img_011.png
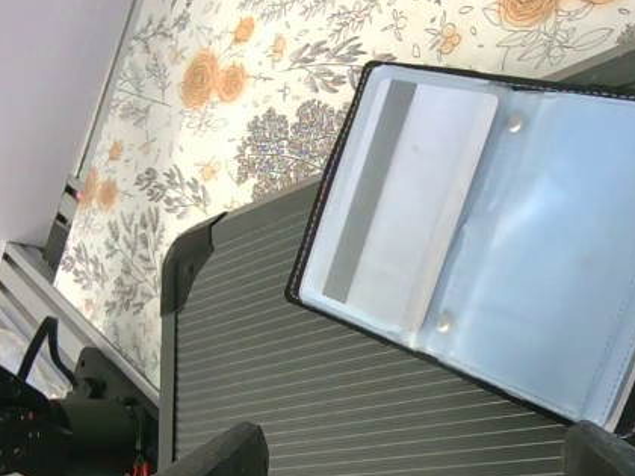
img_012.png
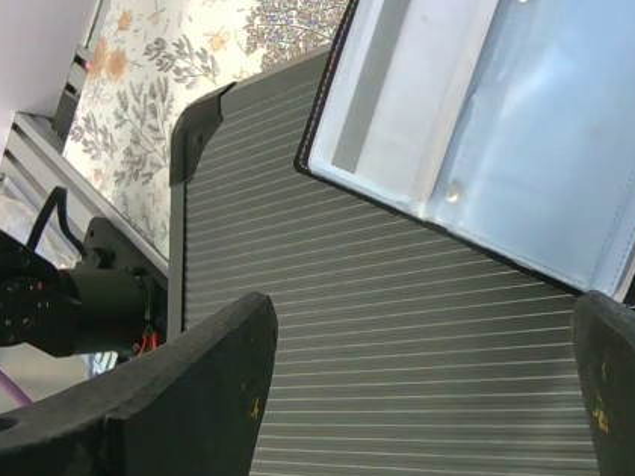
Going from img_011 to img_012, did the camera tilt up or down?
down

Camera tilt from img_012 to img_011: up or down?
up

